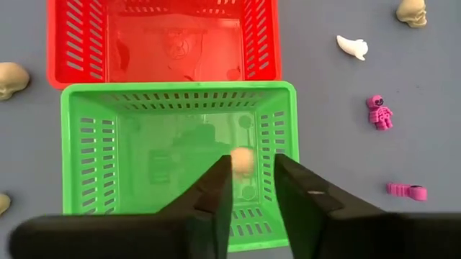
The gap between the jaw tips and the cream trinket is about 10.3 cm.
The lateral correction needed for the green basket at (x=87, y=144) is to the left.
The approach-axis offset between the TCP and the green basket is 4.9 cm.
